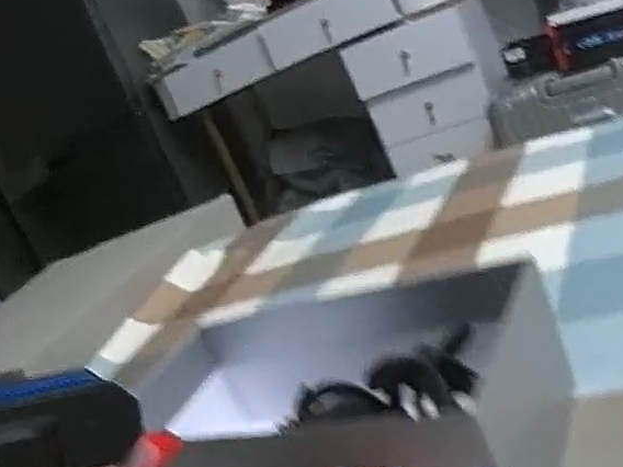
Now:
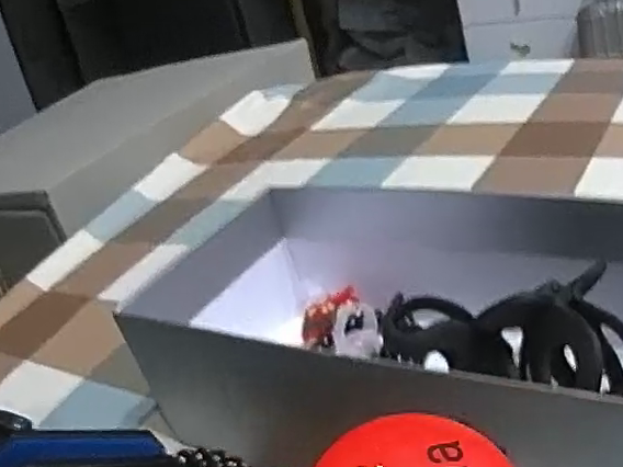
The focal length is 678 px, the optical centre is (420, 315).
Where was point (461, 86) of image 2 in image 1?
[373, 206]
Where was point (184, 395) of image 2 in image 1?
out of view
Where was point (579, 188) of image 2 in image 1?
[474, 272]
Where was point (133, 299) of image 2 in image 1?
hidden
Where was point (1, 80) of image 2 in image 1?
out of view
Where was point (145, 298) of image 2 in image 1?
hidden
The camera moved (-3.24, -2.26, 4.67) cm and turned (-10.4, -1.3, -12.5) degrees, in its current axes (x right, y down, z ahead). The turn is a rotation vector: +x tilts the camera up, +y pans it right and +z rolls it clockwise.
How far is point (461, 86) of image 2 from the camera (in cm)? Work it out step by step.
Match in image 1: (373, 206)
Lens distortion: too large to triangulate
Estimated depth: about 58.1 cm
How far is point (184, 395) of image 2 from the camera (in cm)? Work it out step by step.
Match in image 1: out of view, so can't triangulate
Estimated depth: about 22.7 cm
